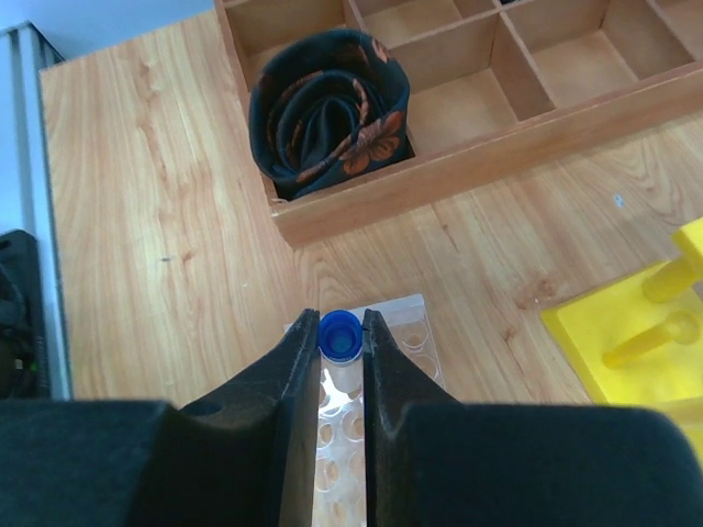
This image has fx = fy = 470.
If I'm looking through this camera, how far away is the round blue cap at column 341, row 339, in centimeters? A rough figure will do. 13 centimeters from the camera.
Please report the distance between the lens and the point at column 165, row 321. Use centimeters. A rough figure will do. 30 centimeters from the camera.
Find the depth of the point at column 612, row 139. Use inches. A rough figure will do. Estimated at 12 inches.
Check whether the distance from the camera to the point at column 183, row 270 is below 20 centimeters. Nope
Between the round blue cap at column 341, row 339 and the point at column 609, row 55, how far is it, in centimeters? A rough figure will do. Approximately 31 centimeters.
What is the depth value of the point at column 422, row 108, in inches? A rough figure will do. 13 inches from the camera.
